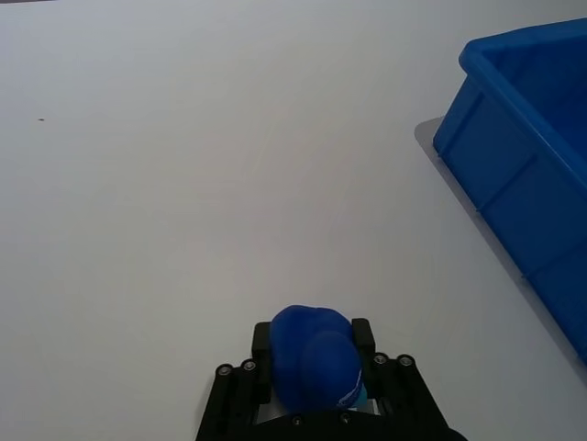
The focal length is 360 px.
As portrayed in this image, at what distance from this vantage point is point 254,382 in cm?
13.9

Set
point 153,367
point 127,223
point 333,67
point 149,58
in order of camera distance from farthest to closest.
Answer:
1. point 333,67
2. point 149,58
3. point 127,223
4. point 153,367

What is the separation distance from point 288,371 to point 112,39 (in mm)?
221

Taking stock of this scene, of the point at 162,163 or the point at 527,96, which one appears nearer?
the point at 162,163

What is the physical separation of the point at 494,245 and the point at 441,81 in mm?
125

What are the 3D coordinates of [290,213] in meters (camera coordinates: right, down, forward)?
(-0.003, -0.001, 0.185)

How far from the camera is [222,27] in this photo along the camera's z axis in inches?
9.72

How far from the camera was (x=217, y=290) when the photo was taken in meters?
0.16

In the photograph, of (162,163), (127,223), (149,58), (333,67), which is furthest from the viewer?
(333,67)

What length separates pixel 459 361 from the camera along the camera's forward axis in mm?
165

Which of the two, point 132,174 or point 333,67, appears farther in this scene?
point 333,67

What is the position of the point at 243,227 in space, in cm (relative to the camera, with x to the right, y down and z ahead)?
(-2.5, 0.6, 17.6)

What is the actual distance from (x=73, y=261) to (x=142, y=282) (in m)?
0.03

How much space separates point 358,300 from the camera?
6.67 inches

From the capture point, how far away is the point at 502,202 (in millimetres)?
192

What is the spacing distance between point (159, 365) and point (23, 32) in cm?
21.5

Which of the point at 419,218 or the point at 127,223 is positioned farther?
the point at 419,218

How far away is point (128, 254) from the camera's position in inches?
6.29

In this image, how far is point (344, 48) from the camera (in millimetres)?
257

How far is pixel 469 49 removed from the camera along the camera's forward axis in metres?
0.18

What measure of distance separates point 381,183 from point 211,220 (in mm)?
95

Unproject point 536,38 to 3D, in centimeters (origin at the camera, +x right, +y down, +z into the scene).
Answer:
(13.3, -9.7, 19.7)

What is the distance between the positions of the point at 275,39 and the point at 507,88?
15.3 cm
